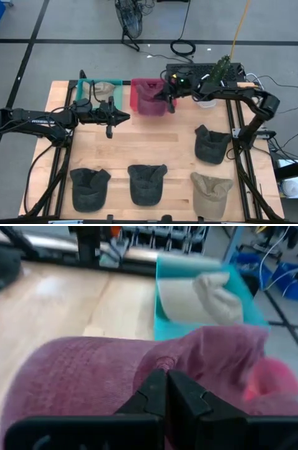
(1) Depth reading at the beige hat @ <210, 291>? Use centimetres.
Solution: 37.3 cm.
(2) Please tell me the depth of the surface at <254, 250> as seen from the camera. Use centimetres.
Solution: 261.6 cm.
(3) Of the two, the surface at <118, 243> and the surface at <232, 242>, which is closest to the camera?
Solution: The surface at <118, 243>.
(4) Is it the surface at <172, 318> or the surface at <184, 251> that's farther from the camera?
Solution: The surface at <184, 251>.
